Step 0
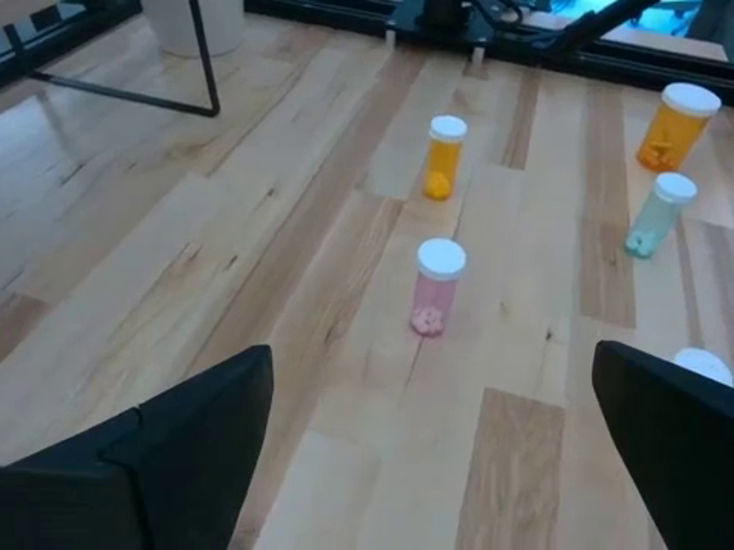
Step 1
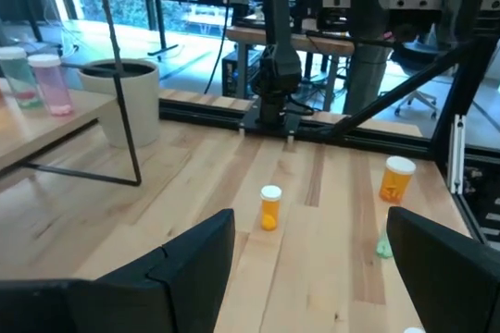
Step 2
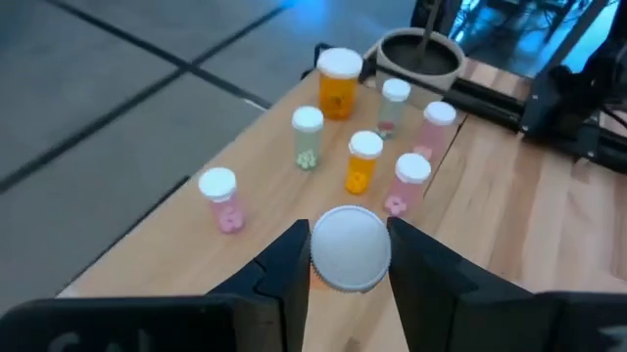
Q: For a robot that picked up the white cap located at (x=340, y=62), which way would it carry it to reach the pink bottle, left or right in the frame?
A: left
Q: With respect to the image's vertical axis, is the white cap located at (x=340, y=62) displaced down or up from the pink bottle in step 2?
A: up
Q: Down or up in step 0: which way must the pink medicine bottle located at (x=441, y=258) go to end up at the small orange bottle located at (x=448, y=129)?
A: up
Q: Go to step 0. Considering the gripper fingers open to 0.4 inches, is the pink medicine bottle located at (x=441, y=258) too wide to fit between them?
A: yes
